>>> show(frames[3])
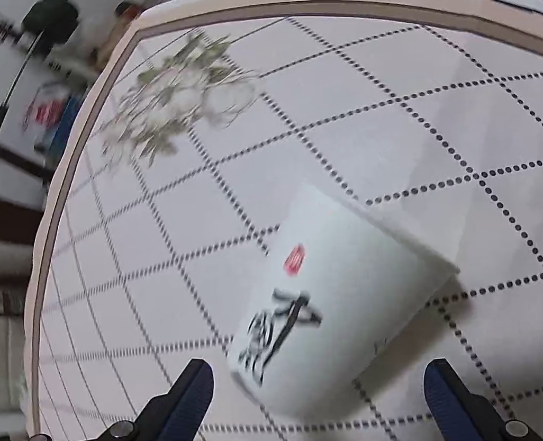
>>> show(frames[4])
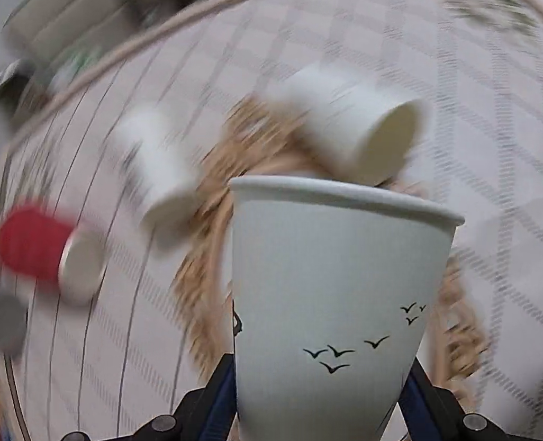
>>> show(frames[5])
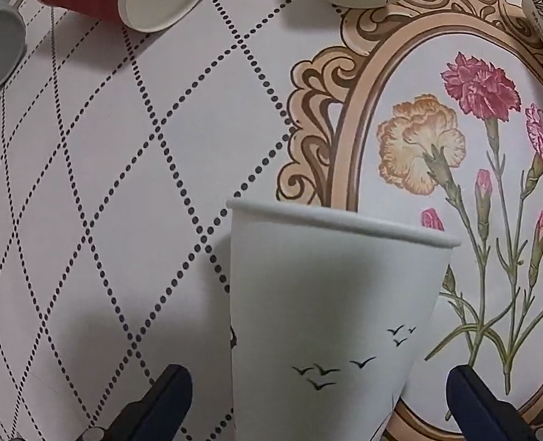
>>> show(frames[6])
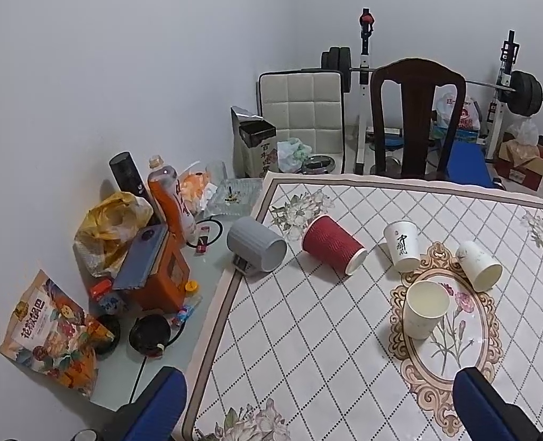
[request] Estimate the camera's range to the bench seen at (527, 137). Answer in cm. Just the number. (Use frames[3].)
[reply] 13.4
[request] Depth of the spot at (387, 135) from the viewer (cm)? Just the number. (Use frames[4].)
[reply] 20.5
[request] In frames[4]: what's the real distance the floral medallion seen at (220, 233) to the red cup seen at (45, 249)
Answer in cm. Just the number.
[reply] 16.1
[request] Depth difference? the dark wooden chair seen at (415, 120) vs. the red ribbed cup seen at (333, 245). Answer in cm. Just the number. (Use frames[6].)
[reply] 67.4
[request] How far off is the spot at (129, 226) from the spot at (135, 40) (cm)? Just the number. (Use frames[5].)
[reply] 11.7
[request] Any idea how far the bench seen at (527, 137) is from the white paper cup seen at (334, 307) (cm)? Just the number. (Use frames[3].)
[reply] 14.4
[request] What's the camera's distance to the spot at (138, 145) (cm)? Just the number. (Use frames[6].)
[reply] 76.9
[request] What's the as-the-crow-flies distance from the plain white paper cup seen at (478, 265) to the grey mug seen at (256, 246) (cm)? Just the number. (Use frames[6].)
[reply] 42.8
